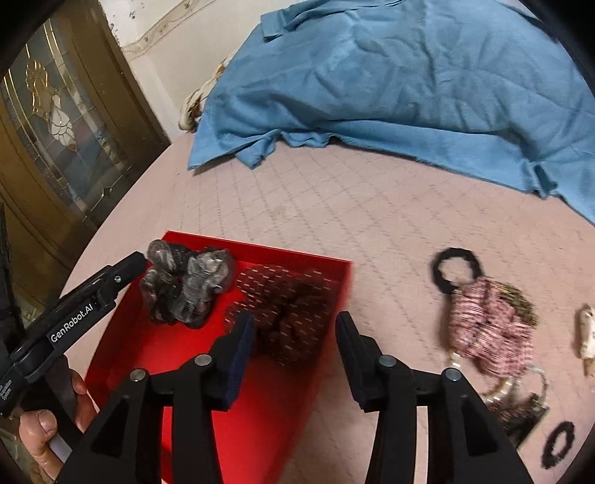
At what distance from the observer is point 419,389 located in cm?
6.3

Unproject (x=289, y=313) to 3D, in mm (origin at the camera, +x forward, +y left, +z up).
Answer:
(166, 3, -41)

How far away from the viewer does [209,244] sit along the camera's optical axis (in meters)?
0.236

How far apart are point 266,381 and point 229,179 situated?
327 millimetres

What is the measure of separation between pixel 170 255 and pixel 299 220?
0.151m

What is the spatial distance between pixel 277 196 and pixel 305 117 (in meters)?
0.187

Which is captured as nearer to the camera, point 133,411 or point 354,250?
point 133,411

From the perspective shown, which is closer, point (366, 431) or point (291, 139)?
point (366, 431)

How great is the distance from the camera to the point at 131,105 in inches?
25.91

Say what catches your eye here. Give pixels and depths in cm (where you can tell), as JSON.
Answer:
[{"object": "pink quilted bedcover", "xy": [335, 209], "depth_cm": 26.8}, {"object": "pink striped scrunchie", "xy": [487, 328]}, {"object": "black hair tie", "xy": [457, 272]}, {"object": "dark red dotted scrunchie", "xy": [286, 302], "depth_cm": 16.9}]

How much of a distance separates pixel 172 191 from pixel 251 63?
36.6 cm

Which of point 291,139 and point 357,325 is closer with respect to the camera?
point 357,325

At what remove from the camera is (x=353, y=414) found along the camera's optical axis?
0.138m

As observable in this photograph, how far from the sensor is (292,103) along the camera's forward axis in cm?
34.1

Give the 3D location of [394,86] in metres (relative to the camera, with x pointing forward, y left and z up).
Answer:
(0.252, -0.155, 0.261)

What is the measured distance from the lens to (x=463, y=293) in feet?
0.491

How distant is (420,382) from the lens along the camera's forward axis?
6.6 centimetres

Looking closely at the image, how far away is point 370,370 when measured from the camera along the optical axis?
7.4cm
